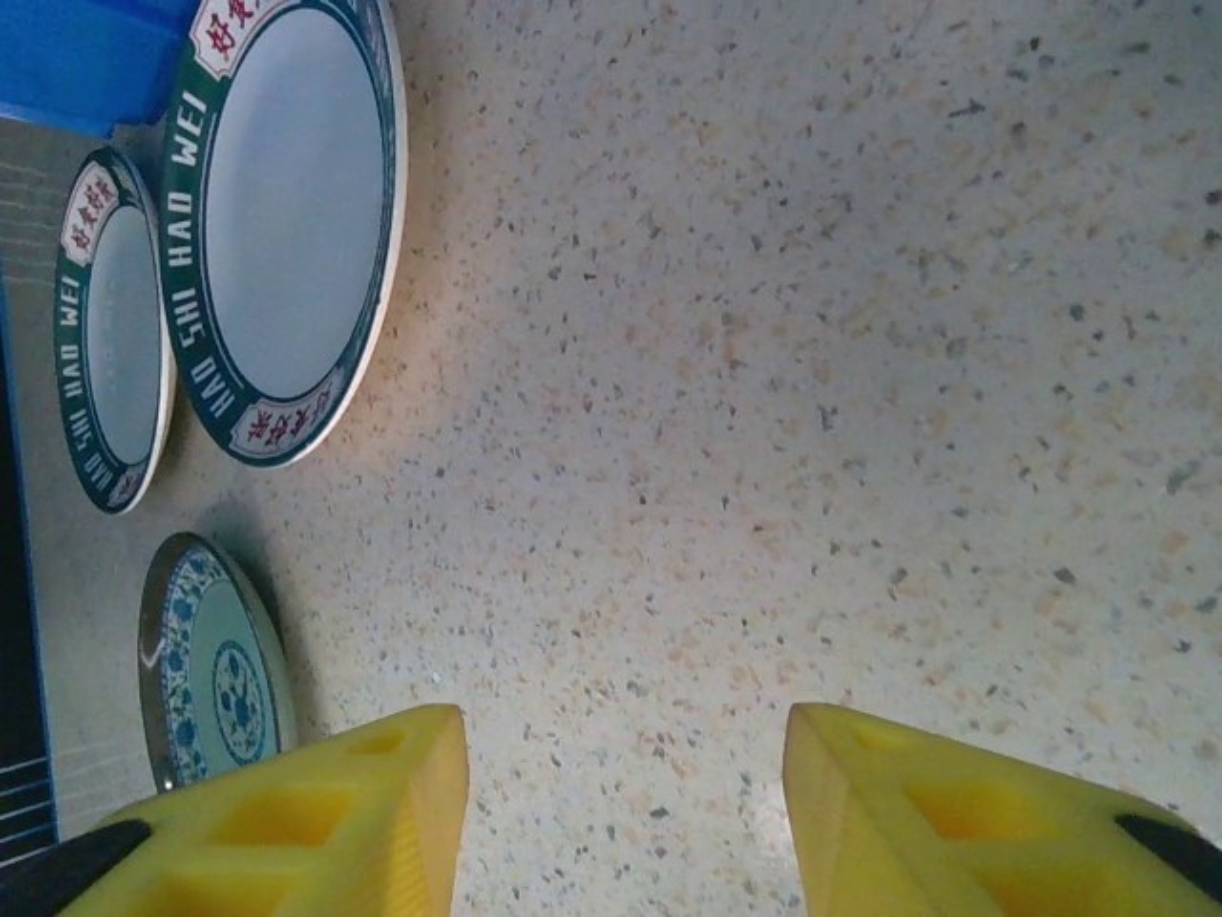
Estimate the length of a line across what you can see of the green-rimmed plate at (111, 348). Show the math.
True span ~ 17.8 cm
Opposite edges: (93, 152), (126, 508)
Span in the image = sqrt((126 - 93)**2 + (508 - 152)**2) = 358 px
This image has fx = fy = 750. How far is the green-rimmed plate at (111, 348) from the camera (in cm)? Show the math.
Depth = focal length * true span / span in the image = 750 * 17.8 / 358 = 37.3 cm
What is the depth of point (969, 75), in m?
0.120
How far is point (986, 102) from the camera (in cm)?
11.8
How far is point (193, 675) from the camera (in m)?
0.350
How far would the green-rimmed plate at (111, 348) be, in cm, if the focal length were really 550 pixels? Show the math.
Depth = focal length * true span / span in the image = 550 * 17.8 / 358 = 27.3 cm
